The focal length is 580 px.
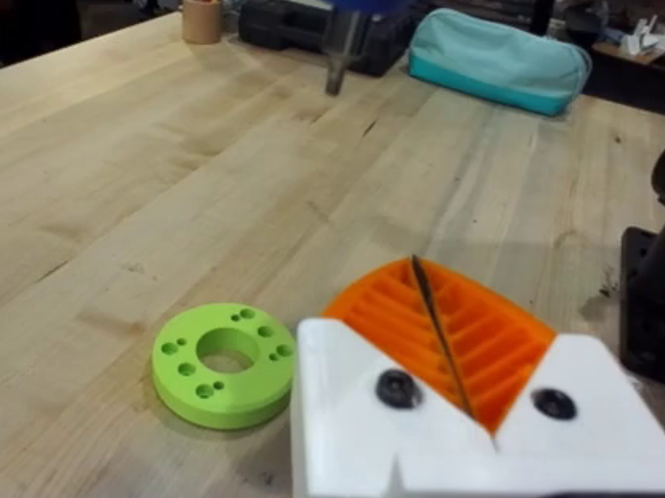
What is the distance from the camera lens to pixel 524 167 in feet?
2.186

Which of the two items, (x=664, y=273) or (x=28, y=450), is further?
(x=664, y=273)

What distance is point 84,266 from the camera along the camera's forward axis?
0.408m

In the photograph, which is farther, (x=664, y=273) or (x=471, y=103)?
(x=471, y=103)

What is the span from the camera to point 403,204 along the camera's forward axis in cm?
55.7

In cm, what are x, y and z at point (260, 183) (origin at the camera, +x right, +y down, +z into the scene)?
(-6.8, -6.2, 54.4)

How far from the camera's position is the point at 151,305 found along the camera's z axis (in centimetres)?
38.9

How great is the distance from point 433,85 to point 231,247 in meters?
0.494

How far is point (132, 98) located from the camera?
25.57 inches

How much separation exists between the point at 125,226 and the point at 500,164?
0.414 m

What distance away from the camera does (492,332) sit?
0.469 feet

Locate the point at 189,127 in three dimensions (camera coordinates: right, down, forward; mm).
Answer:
(-154, -131, 616)

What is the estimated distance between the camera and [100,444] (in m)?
0.299

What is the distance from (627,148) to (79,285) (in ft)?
2.197

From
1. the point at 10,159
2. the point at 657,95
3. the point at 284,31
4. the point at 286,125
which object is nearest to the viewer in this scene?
the point at 10,159

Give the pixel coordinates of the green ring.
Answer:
(225, 364)

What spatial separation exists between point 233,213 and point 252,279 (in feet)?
0.291

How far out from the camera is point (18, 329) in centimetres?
35.0
